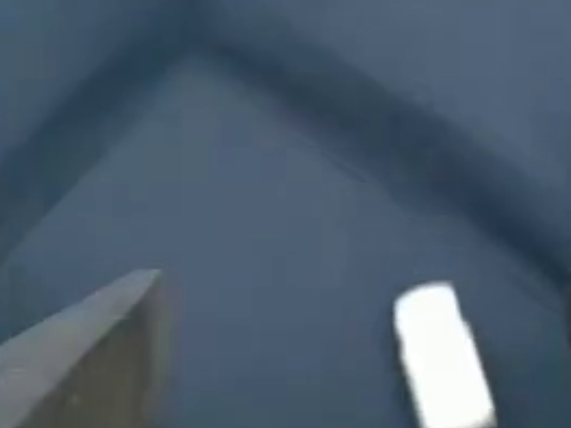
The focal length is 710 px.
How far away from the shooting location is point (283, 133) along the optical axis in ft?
1.445

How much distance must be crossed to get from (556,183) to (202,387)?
0.215m

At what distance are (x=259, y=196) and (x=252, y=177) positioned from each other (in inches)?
0.53

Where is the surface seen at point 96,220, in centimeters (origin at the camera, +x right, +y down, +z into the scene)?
(-10.9, 0.3, 41.4)

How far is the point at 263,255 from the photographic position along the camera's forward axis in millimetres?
413

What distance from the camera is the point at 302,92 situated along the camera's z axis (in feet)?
1.437

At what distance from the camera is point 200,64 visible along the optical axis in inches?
17.82

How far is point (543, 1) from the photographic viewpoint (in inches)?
11.86

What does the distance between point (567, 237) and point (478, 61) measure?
113 millimetres

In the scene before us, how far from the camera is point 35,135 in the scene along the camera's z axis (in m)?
0.399

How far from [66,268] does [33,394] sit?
1.138 feet

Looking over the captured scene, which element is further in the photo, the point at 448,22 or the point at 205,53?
the point at 205,53

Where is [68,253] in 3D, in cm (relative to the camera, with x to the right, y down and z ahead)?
(-12.2, 2.2, 40.5)

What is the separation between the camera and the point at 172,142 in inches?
17.18

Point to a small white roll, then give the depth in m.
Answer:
[443, 363], 0.393 m

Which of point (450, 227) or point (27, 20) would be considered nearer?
point (27, 20)

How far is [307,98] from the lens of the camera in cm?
43.9
